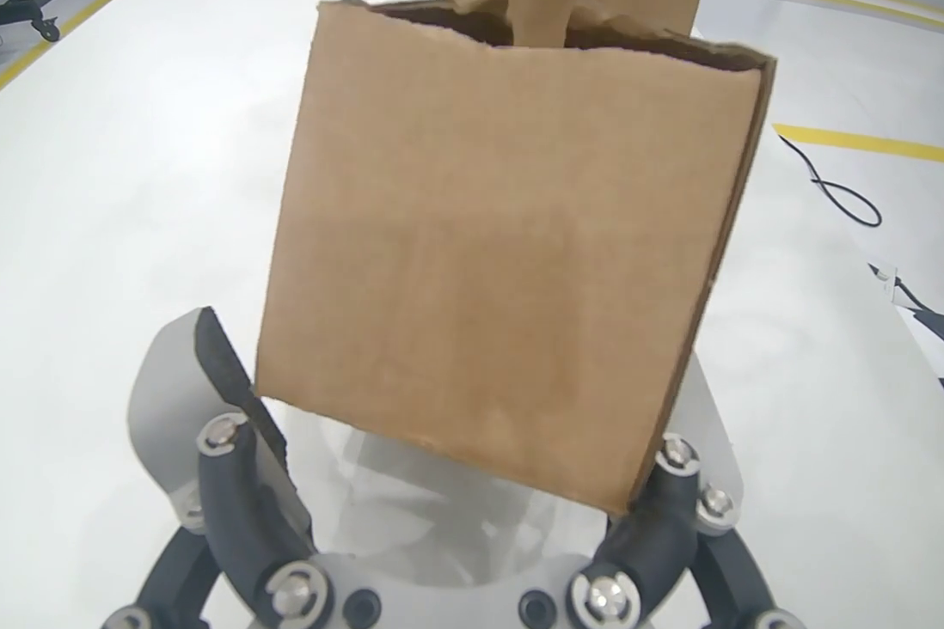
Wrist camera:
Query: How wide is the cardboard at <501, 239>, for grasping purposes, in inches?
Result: 3.4 in wide.
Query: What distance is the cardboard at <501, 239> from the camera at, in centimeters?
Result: Approximately 7.8 cm.
